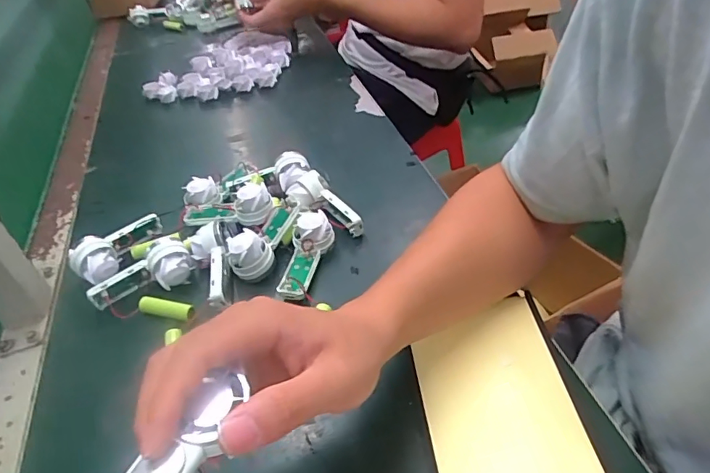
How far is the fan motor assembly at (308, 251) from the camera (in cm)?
46.3
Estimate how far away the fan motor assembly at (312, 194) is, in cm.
52.3
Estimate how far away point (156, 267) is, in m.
0.449
